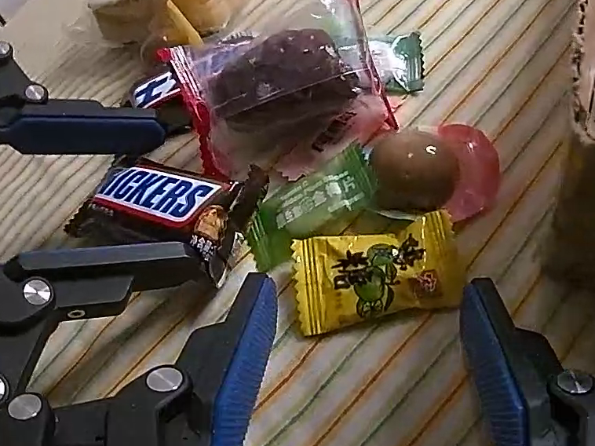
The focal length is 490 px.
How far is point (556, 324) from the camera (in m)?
0.121
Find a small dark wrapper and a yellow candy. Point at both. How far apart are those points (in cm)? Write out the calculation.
Small dark wrapper: at (140, 202), depth: about 14.1 cm
Yellow candy: at (350, 280), depth: about 13.1 cm
Gap in the image plane: about 7.0 cm
Depth gap = 14.1 - 13.1 = 1.0 cm
Straight-line distance = sqrt(gap in the image plane^2 + depth gap^2) = sqrt(7.0^2 + 1.0^2) = 7.1 cm
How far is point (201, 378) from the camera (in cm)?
7.8
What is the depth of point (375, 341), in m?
0.128
